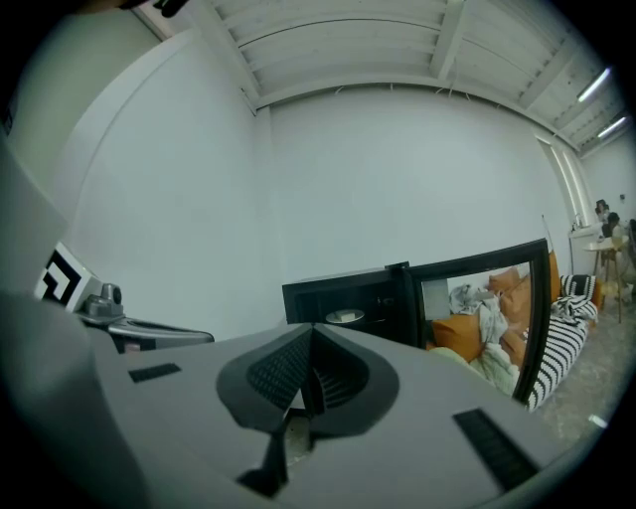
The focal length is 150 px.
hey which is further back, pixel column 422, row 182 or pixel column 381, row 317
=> Pixel column 422, row 182.
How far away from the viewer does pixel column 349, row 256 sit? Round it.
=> 91 centimetres.
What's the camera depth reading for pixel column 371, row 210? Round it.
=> 91 centimetres.
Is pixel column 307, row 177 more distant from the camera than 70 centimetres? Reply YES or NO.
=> YES.
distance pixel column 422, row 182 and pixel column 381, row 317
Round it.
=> 95 centimetres.
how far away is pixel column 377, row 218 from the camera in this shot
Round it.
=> 90 centimetres.
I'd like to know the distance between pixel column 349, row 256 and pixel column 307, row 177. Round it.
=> 63 centimetres.
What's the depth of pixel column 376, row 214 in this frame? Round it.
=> 90 centimetres.
